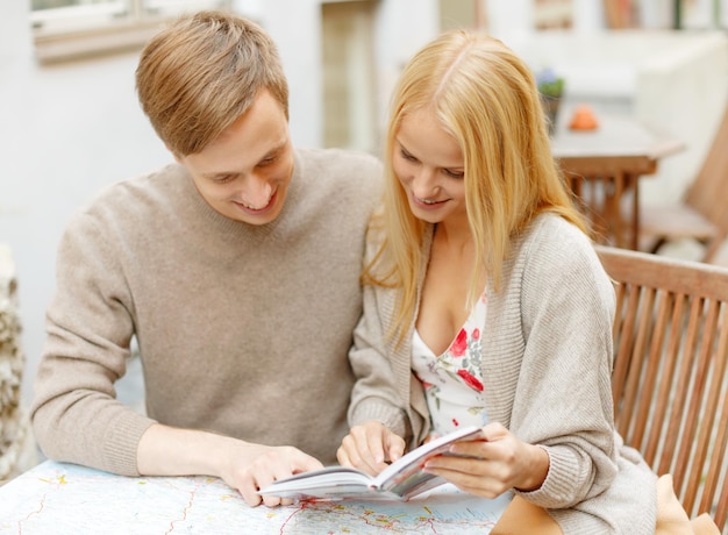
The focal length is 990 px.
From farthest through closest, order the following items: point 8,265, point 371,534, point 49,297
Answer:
point 49,297 → point 8,265 → point 371,534

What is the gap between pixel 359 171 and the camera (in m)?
2.09

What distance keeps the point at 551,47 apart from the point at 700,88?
1.57 meters

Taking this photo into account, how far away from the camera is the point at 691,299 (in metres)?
1.94

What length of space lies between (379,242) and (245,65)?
47 cm

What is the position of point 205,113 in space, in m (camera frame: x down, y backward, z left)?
(-0.26, -1.69, 0.27)

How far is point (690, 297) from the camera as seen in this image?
1.95 metres

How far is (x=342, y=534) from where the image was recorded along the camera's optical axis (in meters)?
1.50

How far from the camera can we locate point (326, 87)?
6234 mm

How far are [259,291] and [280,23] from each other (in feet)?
11.6

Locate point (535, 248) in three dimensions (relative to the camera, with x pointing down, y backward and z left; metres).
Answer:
(-0.03, -1.68, -0.29)

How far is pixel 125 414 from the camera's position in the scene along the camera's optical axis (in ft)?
5.69

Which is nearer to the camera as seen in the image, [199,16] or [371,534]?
[371,534]

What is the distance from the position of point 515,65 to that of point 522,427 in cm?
61

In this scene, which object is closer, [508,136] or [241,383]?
[508,136]

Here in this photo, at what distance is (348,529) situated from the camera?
1.51m

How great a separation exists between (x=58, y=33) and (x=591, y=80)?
399cm

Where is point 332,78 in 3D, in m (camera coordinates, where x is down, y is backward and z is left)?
(-1.21, -6.30, 0.20)

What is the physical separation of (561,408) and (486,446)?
23 cm

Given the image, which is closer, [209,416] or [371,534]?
[371,534]

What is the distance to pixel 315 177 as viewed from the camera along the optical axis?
2.06 meters

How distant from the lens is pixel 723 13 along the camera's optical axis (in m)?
8.89

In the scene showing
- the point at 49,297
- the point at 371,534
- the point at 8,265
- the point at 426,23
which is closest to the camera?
the point at 371,534
